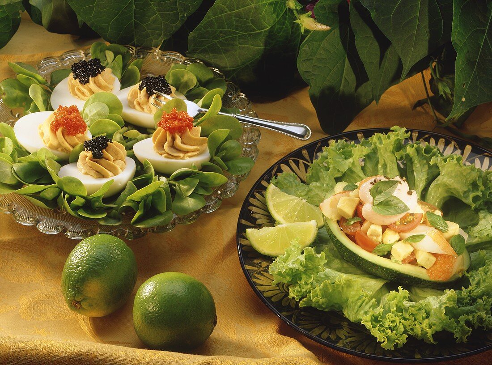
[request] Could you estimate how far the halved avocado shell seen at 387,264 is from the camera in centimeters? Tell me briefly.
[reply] 59.4 cm.
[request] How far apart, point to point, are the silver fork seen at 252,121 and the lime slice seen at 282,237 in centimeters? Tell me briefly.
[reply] Looks like 16.3 cm.
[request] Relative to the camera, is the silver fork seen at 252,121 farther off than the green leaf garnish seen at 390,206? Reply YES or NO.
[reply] YES
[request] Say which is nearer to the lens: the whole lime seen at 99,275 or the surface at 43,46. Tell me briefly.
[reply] The whole lime seen at 99,275 is the nearer one.
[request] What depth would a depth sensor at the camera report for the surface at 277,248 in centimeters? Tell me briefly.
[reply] Estimated at 62.8 cm.
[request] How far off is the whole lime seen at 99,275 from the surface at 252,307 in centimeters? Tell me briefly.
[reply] It's about 12.7 cm.
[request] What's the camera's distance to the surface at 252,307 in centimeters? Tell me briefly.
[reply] The depth is 63.8 cm.
